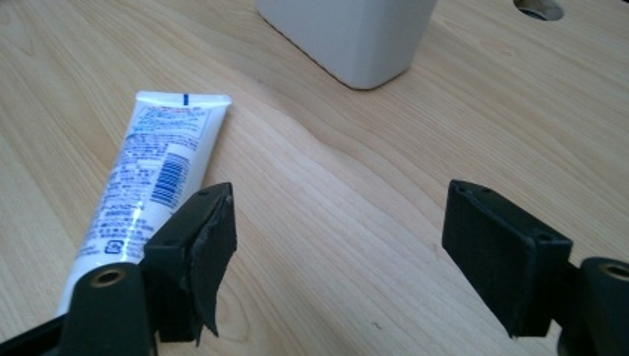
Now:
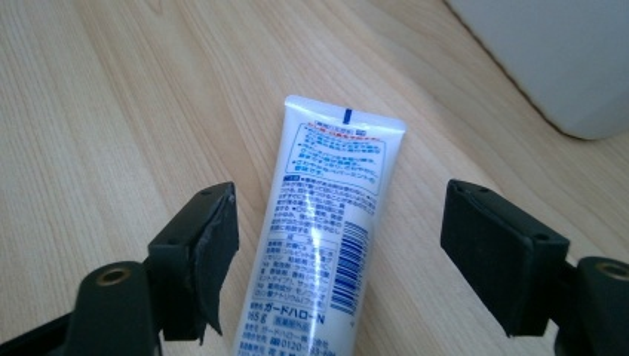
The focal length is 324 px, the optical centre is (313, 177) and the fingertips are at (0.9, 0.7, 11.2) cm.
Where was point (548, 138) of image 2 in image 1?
[342, 93]
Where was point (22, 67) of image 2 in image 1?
out of view
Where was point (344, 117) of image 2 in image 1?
[184, 101]
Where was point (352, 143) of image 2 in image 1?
[186, 114]
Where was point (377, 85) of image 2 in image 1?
[214, 79]
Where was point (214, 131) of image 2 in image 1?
[81, 128]
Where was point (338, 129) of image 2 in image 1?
[179, 109]
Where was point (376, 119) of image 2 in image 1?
[208, 98]
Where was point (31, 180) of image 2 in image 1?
out of view
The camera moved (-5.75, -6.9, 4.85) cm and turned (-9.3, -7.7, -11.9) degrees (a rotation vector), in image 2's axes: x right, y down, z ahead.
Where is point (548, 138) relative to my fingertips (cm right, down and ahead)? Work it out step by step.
Same point in image 1: (342, 93)
Lens distortion: small
Corrected for the turn = (342, 93) rotated by (9.3, 7.7, 11.9) degrees = (414, 45)
Disparity in x = 414 - 548 = -134 px
Pixels from centre = 414 - 313 = 101 px
Depth = (focal length * move right - pixels from centre * move ahead) / disparity = (324 * (-5.75) - 101 * 4.85) / (-134) = (-1863 - 489.85) / (-134) = -2352.85 / (-134) = 17.6 cm
Right of the camera = (x - centre x) * depth / focal length = (548 - 313) * 17.6 / 324 = 12.8 cm
Down from the camera = (y - centre y) * depth / focal length = (138 - 177) * 17.6 / 324 = -2.1 cm
From the fingertips = (right, down, depth) - fingertips = (12.8, -2.1, 17.6) - (0.9, 0.7, 11.2) = (11.9, -2.8, 6.4) cm
If I closed now, would that point be between the fingertips? no
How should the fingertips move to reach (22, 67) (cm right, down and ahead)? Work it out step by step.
Same point in image 1: out of view, so can't triangulate
Depth by eye: about 17.5 cm
Right of the camera: about -15.9 cm
Down from the camera: about -6.0 cm
From the fingertips = (right, down, depth) - fingertips = (-15.9, -6.0, 17.5) - (0.9, 0.7, 11.2) = (-16.8, -6.7, 6.3) cm
If I closed now, would that point be between the fingertips? no
